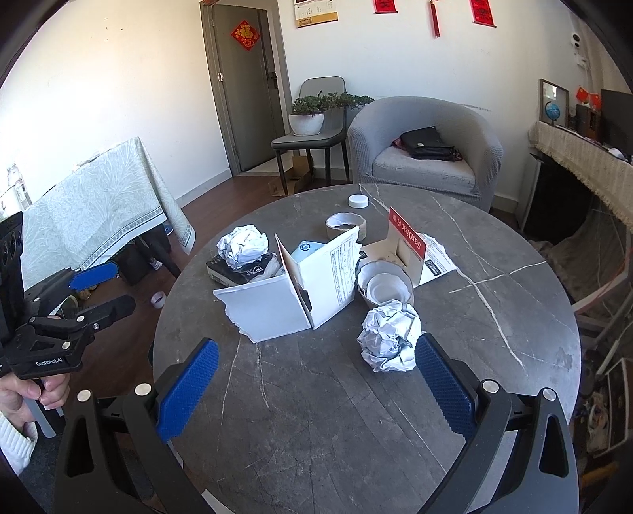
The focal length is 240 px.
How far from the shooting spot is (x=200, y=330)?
210 millimetres

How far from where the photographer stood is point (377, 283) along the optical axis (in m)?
0.219

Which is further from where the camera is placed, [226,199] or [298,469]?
[226,199]

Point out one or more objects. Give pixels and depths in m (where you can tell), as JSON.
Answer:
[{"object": "red SanDisk card", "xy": [407, 239], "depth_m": 0.225}, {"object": "cloth-covered table", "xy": [95, 209]}]

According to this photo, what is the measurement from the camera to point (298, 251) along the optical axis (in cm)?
25.0

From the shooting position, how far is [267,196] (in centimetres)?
174.6

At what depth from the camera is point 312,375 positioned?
0.168m

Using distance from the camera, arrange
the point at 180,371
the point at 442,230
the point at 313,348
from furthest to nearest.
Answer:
the point at 442,230, the point at 313,348, the point at 180,371

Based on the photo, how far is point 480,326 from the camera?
6.89 inches

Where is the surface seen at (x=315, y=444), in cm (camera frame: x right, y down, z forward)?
(-0.1, 11.6, 12.7)

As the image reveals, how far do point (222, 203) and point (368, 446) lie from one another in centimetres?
194.6

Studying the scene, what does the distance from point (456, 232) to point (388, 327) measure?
0.213m

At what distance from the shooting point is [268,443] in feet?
0.425

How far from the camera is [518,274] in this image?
21.0cm

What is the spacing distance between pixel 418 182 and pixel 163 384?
43.18 inches

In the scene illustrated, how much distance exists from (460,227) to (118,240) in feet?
2.688

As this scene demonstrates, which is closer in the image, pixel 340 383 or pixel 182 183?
pixel 340 383

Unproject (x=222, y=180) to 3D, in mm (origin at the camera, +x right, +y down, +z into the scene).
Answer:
(-944, -879, 2232)
